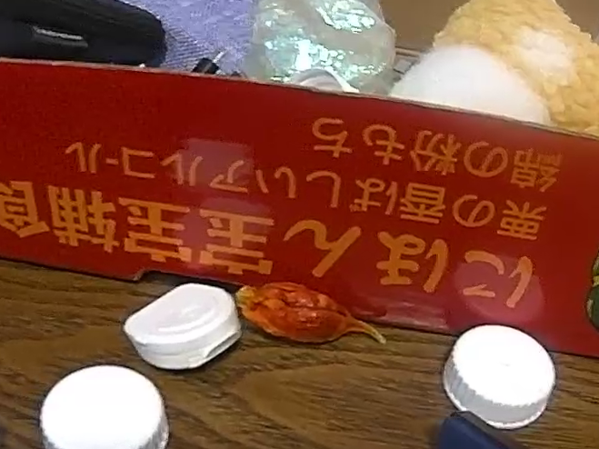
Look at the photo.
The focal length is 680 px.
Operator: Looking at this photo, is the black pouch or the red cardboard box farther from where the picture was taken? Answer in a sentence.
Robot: From the camera's viewpoint, the farther of the black pouch and the red cardboard box is the black pouch.
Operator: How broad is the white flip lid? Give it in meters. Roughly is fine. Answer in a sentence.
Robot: Measured across, the white flip lid comes to 0.03 m.
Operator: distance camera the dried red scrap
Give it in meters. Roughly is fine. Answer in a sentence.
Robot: From where the picture was taken, the dried red scrap is about 0.18 m away.
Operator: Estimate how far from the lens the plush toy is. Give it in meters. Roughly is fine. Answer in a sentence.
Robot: From the lens, the plush toy is about 0.19 m away.
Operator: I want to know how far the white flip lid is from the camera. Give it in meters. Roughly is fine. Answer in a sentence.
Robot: Seen from the camera, the white flip lid lies at a depth of 0.17 m.
